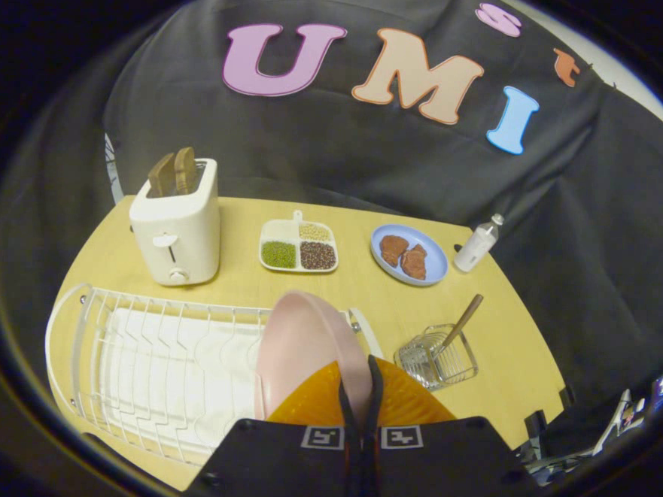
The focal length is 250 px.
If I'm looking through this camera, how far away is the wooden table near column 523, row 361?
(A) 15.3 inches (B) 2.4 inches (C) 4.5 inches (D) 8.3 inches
A
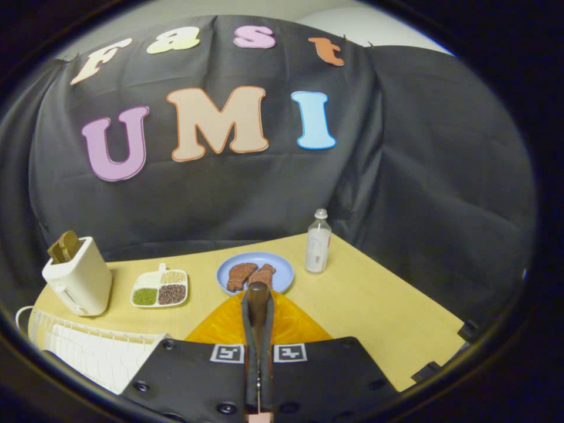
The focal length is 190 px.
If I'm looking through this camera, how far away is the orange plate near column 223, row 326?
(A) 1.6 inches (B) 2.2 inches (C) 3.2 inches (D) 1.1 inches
C
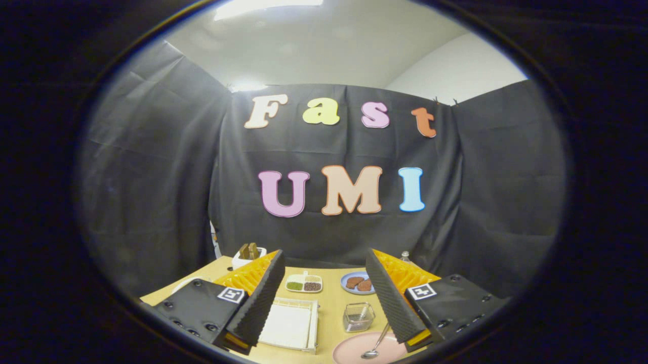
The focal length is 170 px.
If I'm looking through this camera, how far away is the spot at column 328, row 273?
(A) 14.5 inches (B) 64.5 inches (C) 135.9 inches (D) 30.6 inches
D
